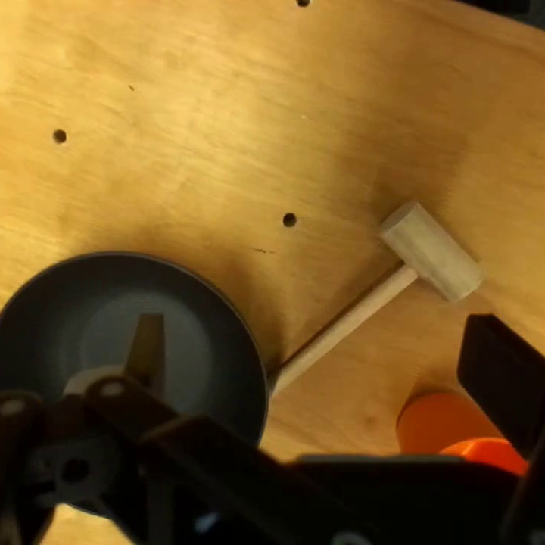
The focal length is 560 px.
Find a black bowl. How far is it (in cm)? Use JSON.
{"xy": [196, 359], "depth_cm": 38.8}
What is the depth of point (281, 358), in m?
0.384
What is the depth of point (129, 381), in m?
0.117
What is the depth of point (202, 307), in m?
0.366
